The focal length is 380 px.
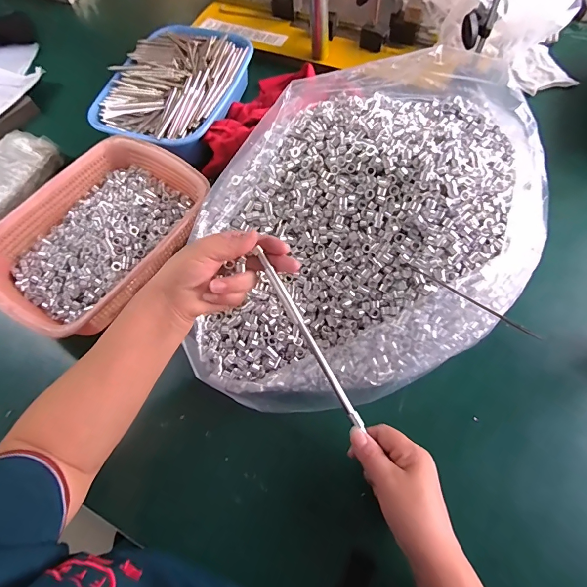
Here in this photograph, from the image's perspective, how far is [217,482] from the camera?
1.395ft

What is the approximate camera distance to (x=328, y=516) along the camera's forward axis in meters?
0.407

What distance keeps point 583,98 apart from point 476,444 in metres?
0.620

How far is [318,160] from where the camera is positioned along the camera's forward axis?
47.5 cm

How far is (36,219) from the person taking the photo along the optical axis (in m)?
0.540

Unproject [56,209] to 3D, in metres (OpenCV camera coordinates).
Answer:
(-0.347, -0.122, 0.555)

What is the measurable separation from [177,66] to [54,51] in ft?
1.347

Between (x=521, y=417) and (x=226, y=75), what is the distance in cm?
65.0

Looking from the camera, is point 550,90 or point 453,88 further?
point 550,90

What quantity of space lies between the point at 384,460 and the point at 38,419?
0.330m

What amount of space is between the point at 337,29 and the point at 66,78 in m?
0.540

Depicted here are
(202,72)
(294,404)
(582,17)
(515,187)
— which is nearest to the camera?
(294,404)

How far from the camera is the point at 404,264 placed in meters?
0.439

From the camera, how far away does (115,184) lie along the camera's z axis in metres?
0.579

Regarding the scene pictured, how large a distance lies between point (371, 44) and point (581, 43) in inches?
14.94

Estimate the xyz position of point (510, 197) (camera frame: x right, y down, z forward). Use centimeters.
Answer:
(25.7, -11.4, 45.0)

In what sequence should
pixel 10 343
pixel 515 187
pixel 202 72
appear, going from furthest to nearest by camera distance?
pixel 202 72
pixel 10 343
pixel 515 187

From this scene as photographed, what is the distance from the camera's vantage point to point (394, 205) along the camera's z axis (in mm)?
450

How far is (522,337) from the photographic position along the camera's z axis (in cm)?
46.7

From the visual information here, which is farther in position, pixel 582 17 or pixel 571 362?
pixel 582 17

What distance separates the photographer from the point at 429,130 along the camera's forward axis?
0.473 metres

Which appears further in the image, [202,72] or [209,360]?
[202,72]

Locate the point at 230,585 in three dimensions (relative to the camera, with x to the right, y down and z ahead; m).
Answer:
(-0.054, 0.249, 0.323)
